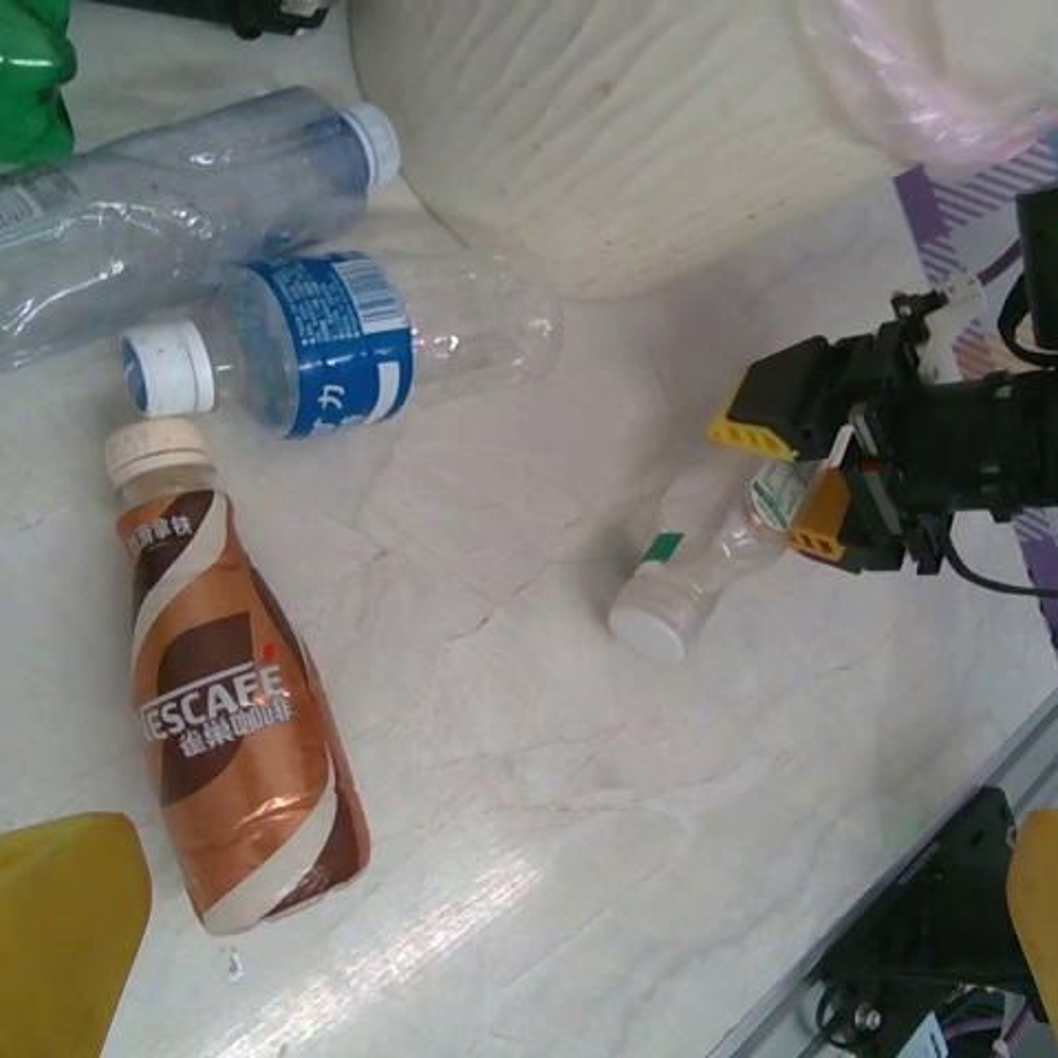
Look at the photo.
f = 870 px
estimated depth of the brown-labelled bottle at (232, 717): 26.0 cm
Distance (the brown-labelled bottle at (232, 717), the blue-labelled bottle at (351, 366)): 12.1 cm
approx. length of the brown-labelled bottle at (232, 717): 16.2 cm
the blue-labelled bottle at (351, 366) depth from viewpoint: 29.6 cm
